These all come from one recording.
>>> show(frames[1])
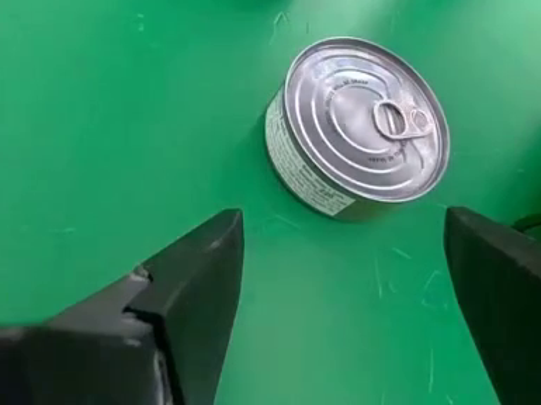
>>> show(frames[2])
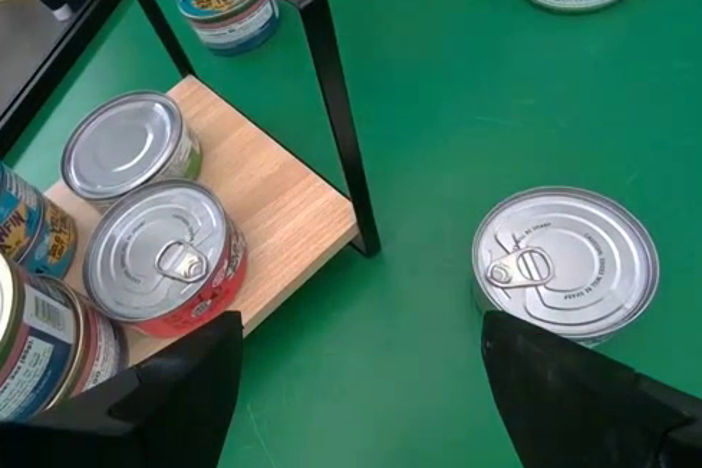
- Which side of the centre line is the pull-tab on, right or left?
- Left.
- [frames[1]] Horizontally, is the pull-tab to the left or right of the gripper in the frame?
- Right.
